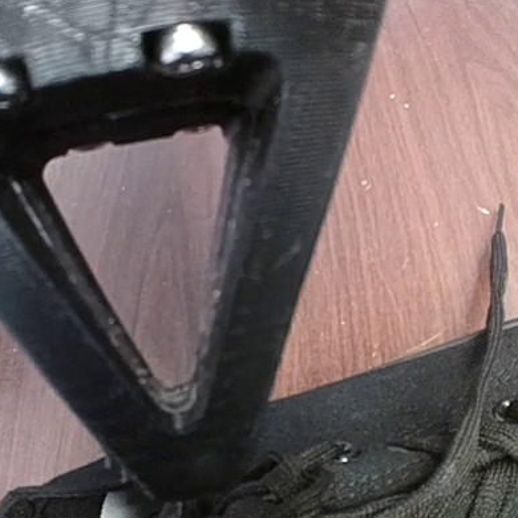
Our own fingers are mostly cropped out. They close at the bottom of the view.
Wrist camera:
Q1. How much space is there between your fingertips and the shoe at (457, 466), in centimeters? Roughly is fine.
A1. Estimated at 6 cm.

